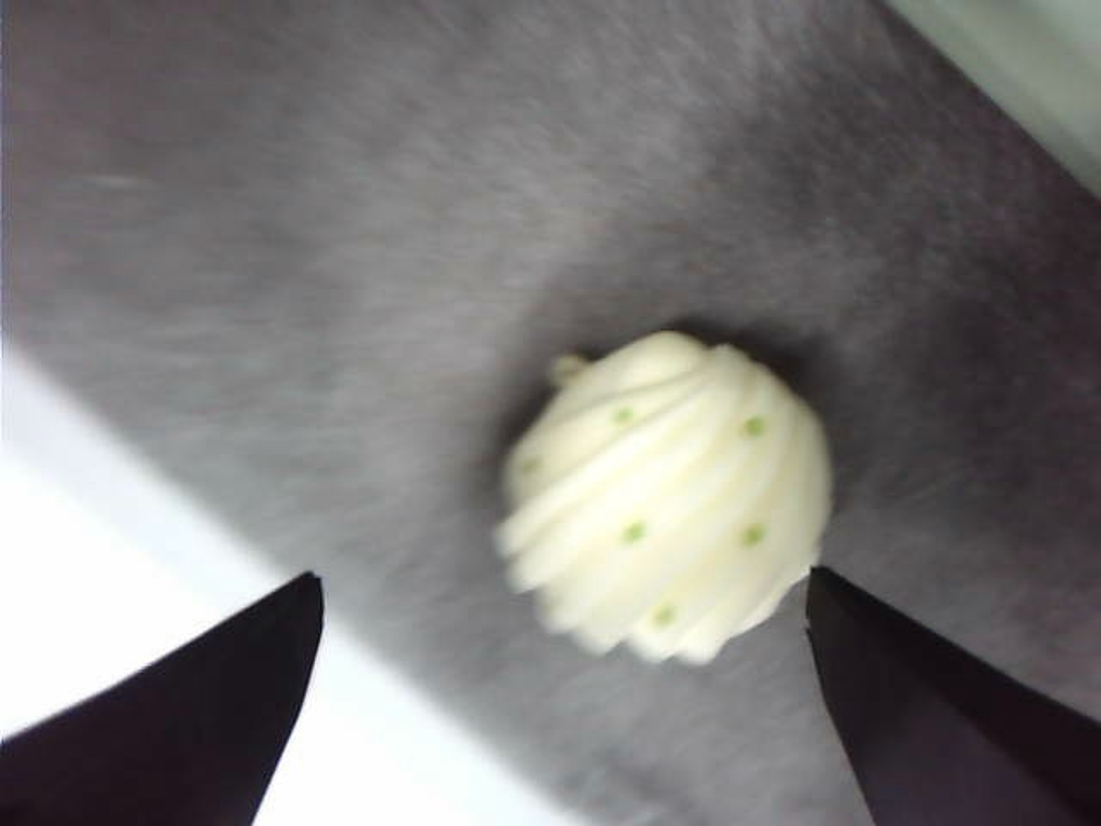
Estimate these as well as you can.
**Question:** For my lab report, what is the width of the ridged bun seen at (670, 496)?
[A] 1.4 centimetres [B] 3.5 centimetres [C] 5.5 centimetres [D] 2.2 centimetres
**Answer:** C

